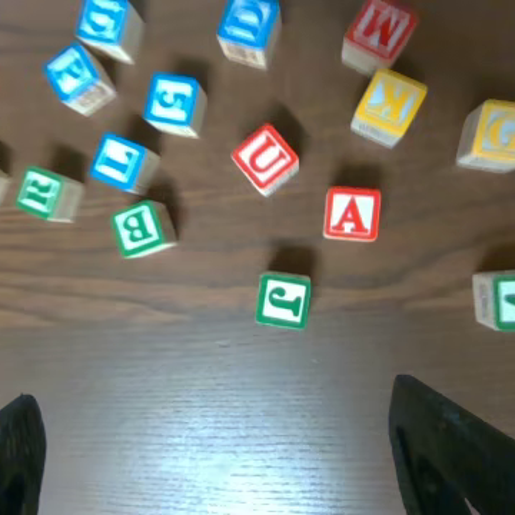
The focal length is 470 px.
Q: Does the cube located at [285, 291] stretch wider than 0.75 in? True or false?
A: true
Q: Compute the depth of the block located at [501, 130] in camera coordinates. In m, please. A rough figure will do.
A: 0.25 m
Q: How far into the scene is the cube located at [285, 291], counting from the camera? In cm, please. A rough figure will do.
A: 28 cm
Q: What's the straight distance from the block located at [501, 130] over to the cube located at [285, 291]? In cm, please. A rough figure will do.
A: 15 cm
